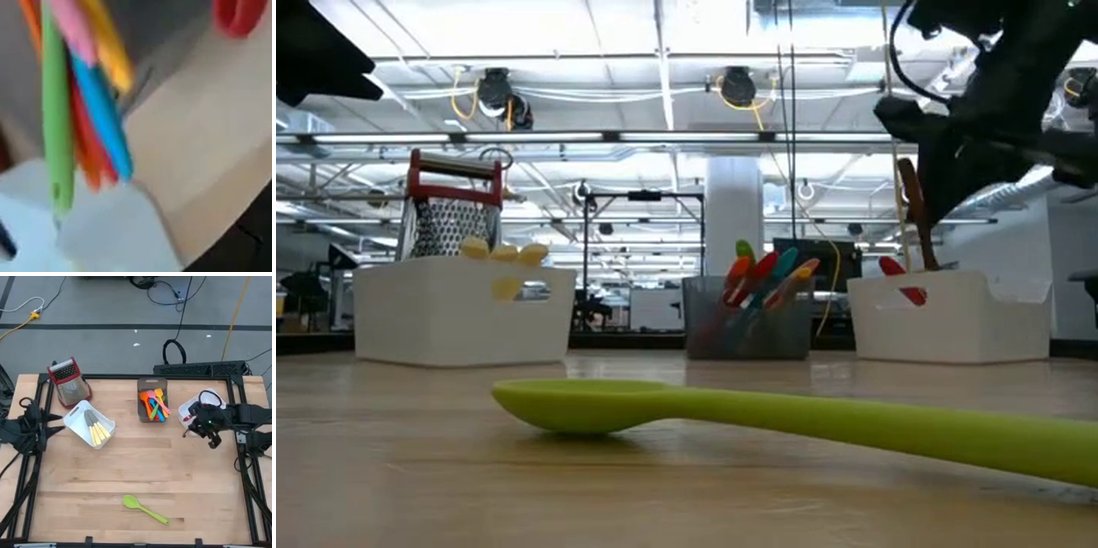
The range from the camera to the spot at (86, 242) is 407 millimetres.
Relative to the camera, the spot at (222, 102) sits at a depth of 312 millimetres.
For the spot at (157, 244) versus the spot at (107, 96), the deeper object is the spot at (157, 244).
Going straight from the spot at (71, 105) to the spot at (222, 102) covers 109 millimetres.
